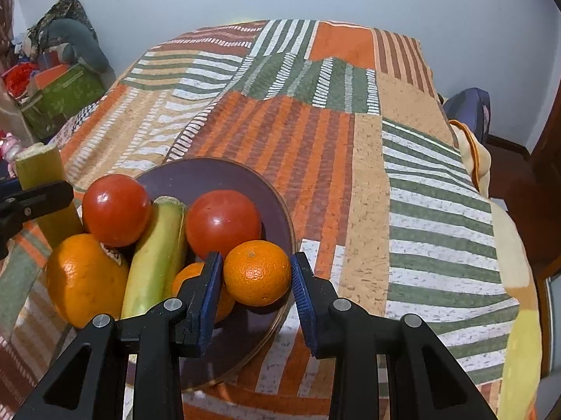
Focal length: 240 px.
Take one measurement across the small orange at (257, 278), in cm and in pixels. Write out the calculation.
True span ≈ 3.6 cm
Edge pixels: (257, 239), (257, 307)
Span in pixels = 307 − 239 = 68 px
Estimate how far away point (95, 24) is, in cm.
91.0
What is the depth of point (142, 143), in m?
0.28
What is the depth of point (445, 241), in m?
0.15
